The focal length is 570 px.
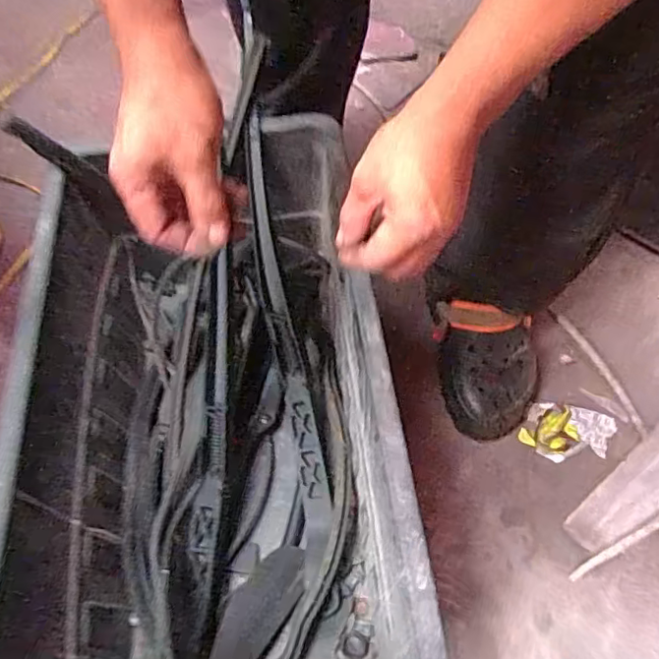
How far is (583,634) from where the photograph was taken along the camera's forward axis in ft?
1.903

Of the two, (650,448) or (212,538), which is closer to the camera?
(650,448)

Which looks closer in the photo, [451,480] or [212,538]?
[212,538]

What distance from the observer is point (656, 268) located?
0.830m

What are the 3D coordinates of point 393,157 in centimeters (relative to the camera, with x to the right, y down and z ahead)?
(4.3, -11.3, 38.3)

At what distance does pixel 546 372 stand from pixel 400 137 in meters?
0.491

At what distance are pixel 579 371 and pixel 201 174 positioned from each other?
0.587 meters

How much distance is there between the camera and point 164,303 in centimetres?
64.9

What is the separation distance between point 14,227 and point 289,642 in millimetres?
789

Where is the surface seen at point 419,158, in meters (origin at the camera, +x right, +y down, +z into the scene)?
(0.058, -0.110, 0.373)

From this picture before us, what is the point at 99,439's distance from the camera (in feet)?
1.874

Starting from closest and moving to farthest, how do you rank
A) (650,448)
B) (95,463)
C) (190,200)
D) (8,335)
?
1. (190,200)
2. (650,448)
3. (95,463)
4. (8,335)

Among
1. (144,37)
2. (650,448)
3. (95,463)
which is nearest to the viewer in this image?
(144,37)

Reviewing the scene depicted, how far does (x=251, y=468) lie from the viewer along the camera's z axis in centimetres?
65.2

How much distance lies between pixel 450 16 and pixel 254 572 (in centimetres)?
99.4

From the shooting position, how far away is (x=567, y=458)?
26.96 inches

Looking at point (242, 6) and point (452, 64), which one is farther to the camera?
point (242, 6)

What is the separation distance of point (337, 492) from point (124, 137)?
39.4cm

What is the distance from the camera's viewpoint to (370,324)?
0.489 metres

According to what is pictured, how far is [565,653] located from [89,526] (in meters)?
0.494

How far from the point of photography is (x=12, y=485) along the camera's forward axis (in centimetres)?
43.0

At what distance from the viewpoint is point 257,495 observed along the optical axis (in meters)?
0.635

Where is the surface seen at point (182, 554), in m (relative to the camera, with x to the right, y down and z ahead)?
(-0.147, 0.225, 0.555)
